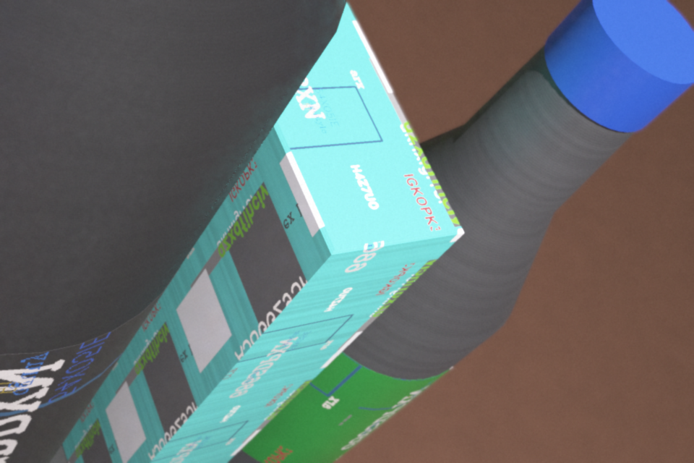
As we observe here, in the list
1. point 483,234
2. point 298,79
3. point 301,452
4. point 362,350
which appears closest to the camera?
point 298,79

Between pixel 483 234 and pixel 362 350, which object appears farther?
pixel 362 350

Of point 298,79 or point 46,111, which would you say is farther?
point 298,79

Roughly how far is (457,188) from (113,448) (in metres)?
0.141

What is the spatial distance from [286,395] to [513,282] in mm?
72

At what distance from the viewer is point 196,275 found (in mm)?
249

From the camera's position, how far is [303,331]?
0.238 m

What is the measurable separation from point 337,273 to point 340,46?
5.7 centimetres

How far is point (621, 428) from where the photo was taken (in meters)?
1.762

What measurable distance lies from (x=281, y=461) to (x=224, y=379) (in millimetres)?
94

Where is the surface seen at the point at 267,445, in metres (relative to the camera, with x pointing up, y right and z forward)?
(-0.070, -0.026, 0.325)

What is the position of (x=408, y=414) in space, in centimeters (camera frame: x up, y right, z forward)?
(-28.7, 9.7, 156.5)

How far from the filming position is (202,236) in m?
0.244

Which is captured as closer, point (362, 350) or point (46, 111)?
point (46, 111)

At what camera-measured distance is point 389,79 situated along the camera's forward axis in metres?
1.978

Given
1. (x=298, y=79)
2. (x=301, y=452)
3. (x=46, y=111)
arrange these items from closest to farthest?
(x=46, y=111)
(x=298, y=79)
(x=301, y=452)

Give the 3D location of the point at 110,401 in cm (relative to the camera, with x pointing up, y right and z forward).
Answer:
(-5.2, -7.2, 30.6)

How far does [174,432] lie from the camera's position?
0.889 ft

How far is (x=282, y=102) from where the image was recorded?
16.0 cm

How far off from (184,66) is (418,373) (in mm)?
164

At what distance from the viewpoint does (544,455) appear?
5.409ft

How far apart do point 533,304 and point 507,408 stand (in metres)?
0.238

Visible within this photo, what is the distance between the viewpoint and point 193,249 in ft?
0.818
